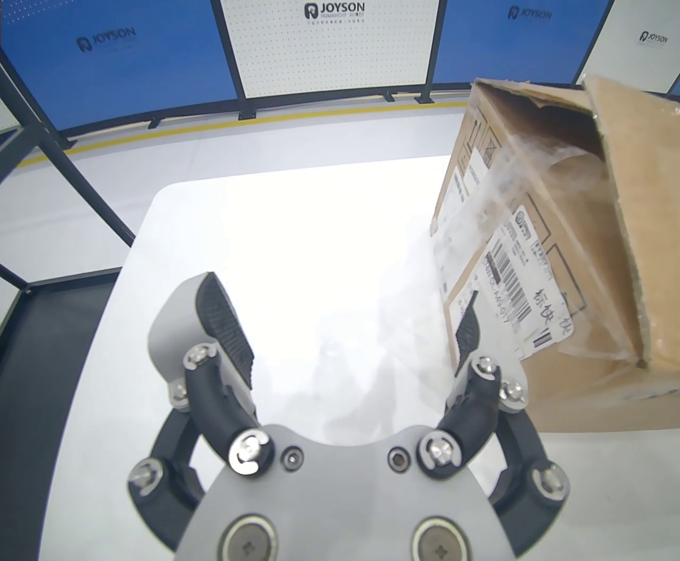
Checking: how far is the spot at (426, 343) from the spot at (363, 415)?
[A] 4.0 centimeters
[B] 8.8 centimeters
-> [B]
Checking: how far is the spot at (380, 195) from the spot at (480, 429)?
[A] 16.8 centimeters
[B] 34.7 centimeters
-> [B]
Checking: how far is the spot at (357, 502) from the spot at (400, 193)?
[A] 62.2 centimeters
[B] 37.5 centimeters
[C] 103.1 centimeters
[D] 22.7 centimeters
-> [B]
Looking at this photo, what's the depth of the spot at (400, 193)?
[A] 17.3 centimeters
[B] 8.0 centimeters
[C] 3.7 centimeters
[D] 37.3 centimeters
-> [D]
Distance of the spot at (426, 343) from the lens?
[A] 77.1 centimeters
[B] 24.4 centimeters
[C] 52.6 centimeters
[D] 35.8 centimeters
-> [B]
